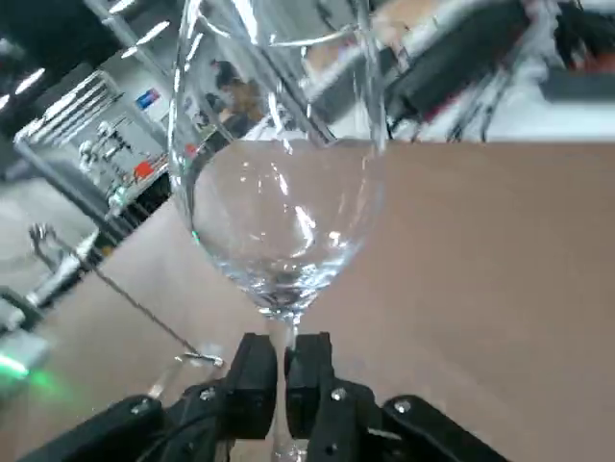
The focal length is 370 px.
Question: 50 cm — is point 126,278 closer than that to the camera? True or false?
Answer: False

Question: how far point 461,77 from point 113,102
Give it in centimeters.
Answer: Approx. 552.5 cm

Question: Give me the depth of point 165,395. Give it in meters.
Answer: Approx. 0.491 m

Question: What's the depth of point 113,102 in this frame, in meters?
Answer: Approx. 5.018 m

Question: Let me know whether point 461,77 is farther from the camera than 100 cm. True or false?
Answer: False

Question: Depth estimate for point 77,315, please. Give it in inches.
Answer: Approx. 49.8 in

